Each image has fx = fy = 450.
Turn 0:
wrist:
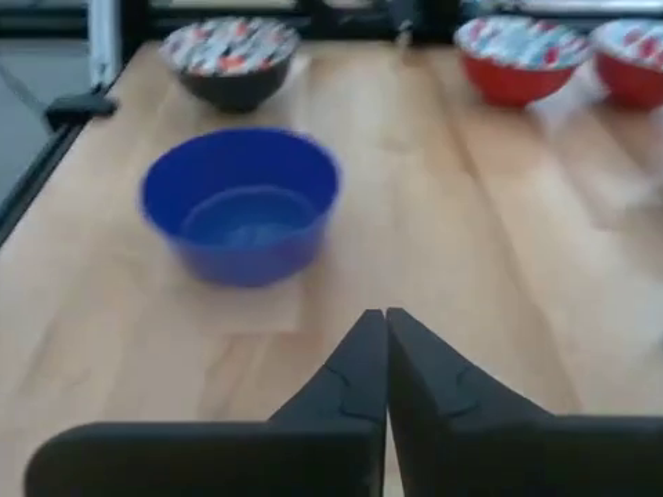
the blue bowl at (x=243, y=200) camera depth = 0.318m
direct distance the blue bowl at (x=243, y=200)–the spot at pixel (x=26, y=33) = 0.407m
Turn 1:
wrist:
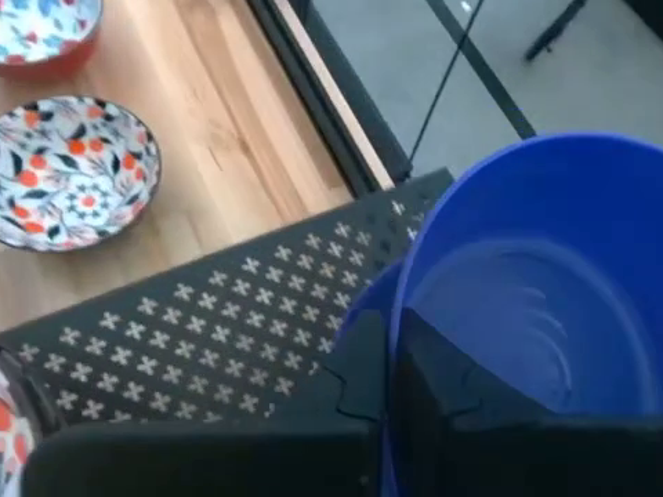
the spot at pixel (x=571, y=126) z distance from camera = 1.576m
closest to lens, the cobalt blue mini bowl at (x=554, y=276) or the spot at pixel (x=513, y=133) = the cobalt blue mini bowl at (x=554, y=276)
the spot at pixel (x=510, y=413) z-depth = 0.059m
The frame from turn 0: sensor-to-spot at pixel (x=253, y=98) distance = 0.391m
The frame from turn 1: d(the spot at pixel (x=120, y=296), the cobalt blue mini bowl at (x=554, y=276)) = 0.171m
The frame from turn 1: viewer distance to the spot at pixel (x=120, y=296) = 0.191m
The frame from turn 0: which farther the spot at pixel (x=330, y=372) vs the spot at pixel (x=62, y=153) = the spot at pixel (x=62, y=153)
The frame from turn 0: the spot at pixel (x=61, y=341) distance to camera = 0.240m
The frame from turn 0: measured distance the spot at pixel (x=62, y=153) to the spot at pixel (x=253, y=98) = 0.160m
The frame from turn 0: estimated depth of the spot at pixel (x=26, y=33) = 0.518m
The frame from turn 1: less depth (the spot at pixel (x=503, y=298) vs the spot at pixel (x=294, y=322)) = the spot at pixel (x=503, y=298)
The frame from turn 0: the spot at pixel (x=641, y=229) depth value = 0.306m
